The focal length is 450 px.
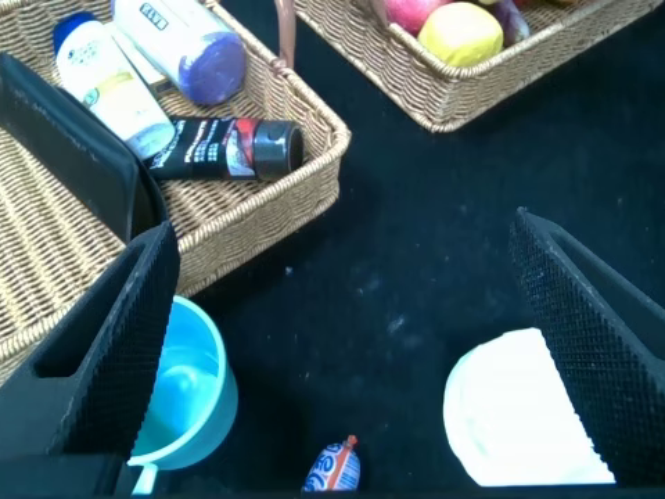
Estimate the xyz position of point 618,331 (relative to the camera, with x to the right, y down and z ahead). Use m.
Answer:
(0.051, 0.015, 0.082)

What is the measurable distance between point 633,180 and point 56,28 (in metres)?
0.540

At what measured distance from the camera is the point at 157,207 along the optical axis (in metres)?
0.329

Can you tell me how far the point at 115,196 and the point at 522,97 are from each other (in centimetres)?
38.5

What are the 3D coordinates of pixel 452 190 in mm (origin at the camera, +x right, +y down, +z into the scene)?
(101, -50, 387)

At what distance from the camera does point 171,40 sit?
0.343 metres

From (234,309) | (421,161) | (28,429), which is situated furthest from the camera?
(421,161)

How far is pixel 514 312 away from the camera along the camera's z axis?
33.5cm

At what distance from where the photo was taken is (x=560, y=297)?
0.099 metres

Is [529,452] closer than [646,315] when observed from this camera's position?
No

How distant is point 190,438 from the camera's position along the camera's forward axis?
0.646 ft

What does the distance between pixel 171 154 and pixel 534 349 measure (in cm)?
30.8

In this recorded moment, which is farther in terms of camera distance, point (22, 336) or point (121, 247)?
point (121, 247)

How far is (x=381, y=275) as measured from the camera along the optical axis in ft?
1.126

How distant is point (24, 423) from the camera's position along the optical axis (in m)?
0.063

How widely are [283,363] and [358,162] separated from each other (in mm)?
187

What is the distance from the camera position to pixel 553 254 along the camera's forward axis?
101mm

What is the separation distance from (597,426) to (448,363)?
23.0cm

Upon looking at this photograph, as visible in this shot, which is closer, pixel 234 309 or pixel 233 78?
pixel 234 309

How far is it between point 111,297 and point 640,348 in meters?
0.099

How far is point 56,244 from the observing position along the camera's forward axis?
1.065ft

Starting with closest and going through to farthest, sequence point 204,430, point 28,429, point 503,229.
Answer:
point 28,429 < point 204,430 < point 503,229

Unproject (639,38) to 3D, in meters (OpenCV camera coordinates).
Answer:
(0.339, -0.234, 0.509)
